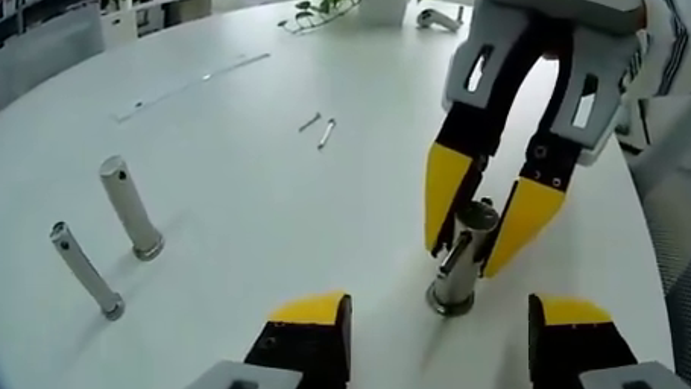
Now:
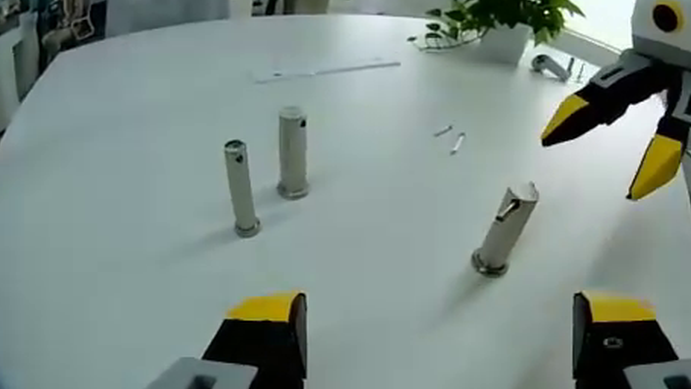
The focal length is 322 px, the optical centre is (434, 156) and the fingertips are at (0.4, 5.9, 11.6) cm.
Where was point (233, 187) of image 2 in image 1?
[77, 273]
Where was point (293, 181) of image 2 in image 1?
[143, 238]
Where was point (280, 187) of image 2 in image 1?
[135, 250]
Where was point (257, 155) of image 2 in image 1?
[100, 224]
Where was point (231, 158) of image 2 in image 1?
[59, 246]
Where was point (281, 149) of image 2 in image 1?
[116, 209]
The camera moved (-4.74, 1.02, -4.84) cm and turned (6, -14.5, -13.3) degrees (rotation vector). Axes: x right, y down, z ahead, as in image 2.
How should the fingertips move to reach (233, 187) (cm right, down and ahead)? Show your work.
In image 1: (77, 273)
Lens distortion: too large to triangulate
Depth by eye ≈ 15.9 cm
Right of the camera ≈ -11.6 cm
Down from the camera ≈ 1.8 cm
From the fingertips = (right, down, depth) − fingertips = (-11.6, 1.8, 15.9) − (0.4, 5.9, 11.6) = (-12.0, -4.1, 4.3) cm
Is that point where the fingertips would close? no
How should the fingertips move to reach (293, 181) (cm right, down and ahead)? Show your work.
In image 1: (143, 238)
Lens distortion: too large to triangulate
Depth by eye ≈ 21.5 cm
Right of the camera ≈ -10.1 cm
Down from the camera ≈ 1.8 cm
From the fingertips = (right, down, depth) − fingertips = (-10.1, 1.8, 21.5) − (0.4, 5.9, 11.6) = (-10.5, -4.1, 9.9) cm
Is that point where the fingertips would close? no
